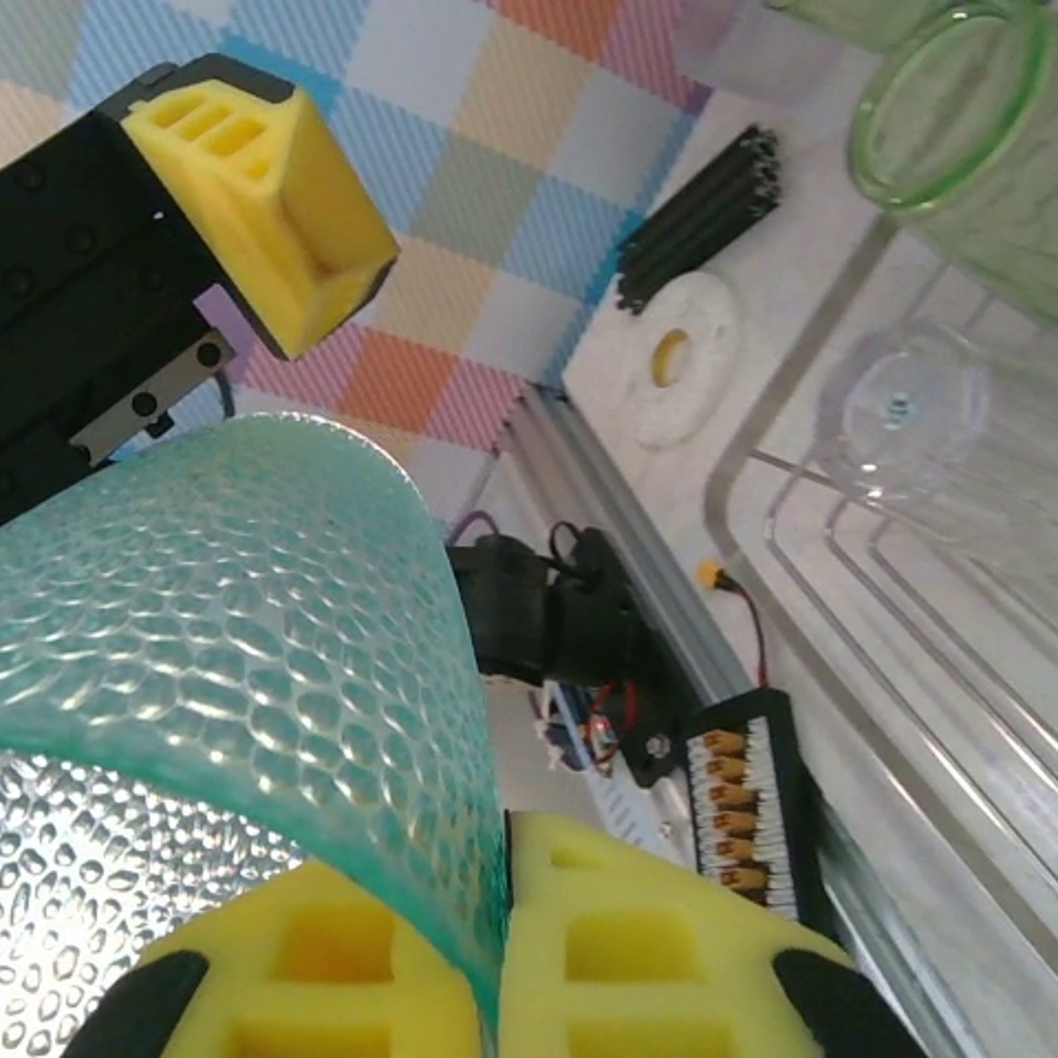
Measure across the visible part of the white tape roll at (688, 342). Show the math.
Physical span ≈ 12.3 cm
Edges: (641, 445), (716, 277)
Span in pixels = sqrt((716 - 641)^2 + (445 - 277)^2) = 184 px
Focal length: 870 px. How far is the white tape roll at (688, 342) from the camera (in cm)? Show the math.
Depth = focal length * physical span / span in pixels = 870 * 12.3 / 184 = 58.2 cm
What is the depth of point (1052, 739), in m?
0.34
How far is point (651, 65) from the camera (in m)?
0.68
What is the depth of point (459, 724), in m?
0.08
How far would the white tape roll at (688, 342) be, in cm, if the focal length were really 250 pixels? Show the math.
Depth = focal length * physical span / span in pixels = 250 * 12.3 / 184 = 16.7 cm
